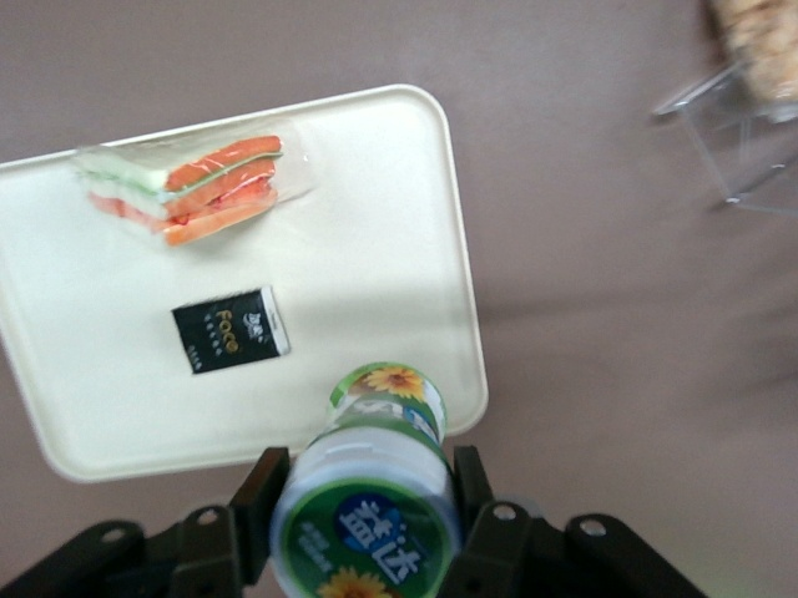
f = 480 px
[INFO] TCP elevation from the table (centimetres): 23
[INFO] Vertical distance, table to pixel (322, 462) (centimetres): 25
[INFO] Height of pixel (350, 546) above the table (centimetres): 26
